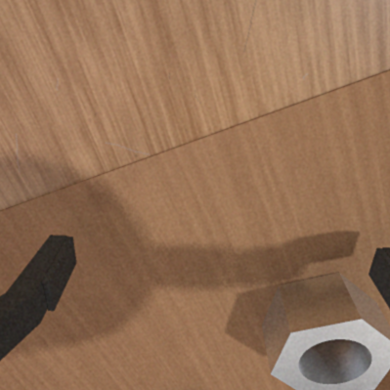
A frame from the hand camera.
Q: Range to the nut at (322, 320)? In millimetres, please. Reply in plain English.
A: I'd say 118 mm.
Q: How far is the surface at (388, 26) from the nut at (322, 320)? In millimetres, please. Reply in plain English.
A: Around 89 mm.
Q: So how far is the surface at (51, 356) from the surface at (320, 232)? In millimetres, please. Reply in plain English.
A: Just about 127 mm.
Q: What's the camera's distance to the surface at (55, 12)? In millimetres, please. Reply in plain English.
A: I'd say 87 mm.
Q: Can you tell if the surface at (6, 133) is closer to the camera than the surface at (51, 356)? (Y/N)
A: Y
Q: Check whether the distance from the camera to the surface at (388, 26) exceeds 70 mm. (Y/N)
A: Y
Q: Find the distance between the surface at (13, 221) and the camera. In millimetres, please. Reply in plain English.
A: Approximately 122 mm.
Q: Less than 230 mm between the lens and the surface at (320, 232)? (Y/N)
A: Y
